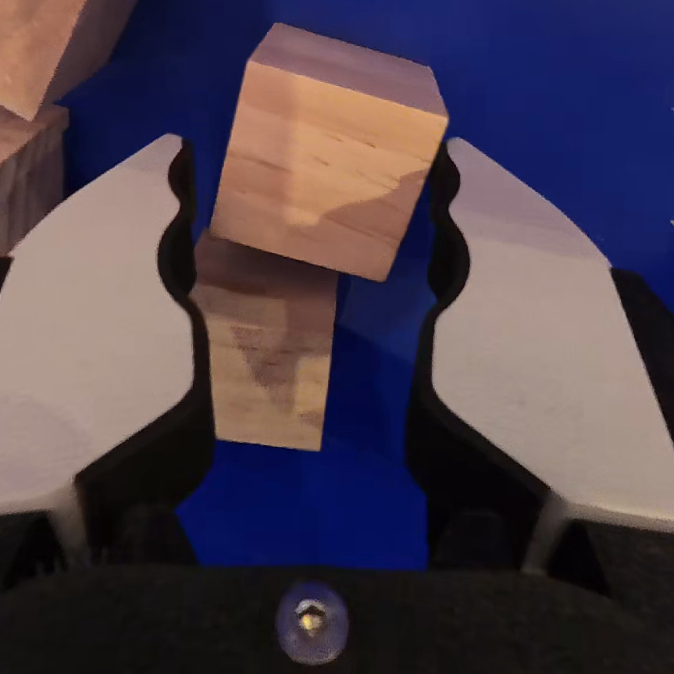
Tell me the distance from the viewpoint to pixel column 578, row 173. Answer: 0.157 meters
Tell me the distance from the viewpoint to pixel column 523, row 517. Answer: 0.072 meters
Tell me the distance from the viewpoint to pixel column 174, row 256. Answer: 0.097 meters
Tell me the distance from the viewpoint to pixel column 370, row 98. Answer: 0.109 meters
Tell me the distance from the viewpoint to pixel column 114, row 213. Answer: 0.098 meters
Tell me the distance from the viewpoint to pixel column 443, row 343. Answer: 0.083 meters
